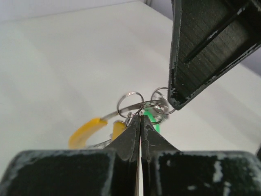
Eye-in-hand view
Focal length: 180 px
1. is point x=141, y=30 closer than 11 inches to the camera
no
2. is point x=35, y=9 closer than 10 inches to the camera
no
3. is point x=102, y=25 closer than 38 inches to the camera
yes
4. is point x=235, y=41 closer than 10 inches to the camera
yes
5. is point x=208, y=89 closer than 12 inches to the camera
no
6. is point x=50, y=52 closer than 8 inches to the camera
no
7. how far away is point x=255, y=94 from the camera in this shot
19.6 inches
